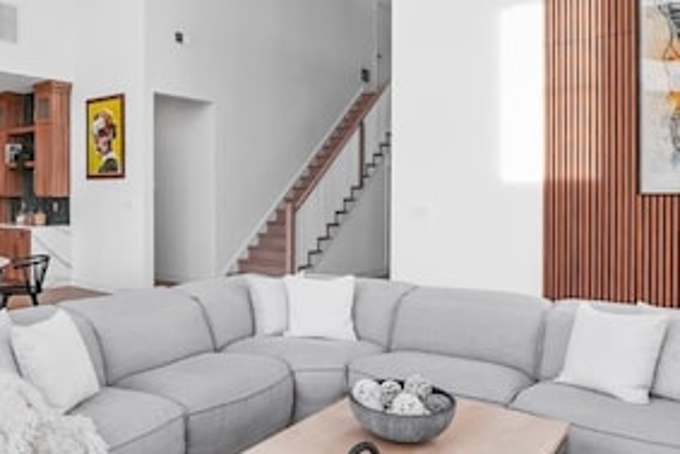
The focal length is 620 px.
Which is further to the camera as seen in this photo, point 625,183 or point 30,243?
point 30,243

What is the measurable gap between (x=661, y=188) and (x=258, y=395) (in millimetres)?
3124

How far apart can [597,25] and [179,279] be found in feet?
18.6

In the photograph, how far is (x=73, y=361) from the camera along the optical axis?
248 cm

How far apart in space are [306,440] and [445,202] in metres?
3.33

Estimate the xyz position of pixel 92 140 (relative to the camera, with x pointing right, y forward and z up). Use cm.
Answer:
(-318, 745, 111)

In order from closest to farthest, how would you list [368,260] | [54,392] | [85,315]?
[54,392], [85,315], [368,260]

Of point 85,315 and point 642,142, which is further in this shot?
point 642,142

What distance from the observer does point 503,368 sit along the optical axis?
348 centimetres

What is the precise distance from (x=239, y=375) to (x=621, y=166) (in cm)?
313

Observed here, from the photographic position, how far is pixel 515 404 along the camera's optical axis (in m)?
3.02

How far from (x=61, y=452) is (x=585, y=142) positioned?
161 inches

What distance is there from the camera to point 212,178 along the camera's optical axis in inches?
313

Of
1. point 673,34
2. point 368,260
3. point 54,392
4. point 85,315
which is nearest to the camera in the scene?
point 54,392

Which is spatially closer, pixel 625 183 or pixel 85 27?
pixel 625 183

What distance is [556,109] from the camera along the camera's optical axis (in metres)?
4.92

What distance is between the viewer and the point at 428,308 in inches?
150

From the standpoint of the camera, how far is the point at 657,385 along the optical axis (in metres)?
3.15

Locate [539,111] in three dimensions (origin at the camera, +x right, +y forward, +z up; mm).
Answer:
(1387, 4991, 863)

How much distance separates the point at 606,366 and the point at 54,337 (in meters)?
2.46

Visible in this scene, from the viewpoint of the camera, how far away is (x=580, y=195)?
16.0 ft

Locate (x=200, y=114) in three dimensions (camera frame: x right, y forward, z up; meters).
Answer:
(-1.90, 8.04, 1.51)

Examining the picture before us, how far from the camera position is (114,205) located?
734 cm
